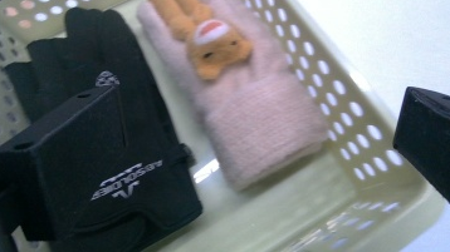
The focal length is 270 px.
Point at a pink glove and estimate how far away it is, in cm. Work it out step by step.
Position in the image: (258, 112)
Endpoints: (189, 97), (280, 47)
Apparent span = √((280 - 189)² + (97 - 47)²) = 104 px
Physical span ≈ 7.3 cm
Depth = focal length × physical span / apparent span = 270 × 7.3 / 104 = 19.0 cm
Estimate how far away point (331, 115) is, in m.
0.177
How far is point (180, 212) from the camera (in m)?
0.172
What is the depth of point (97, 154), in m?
0.077
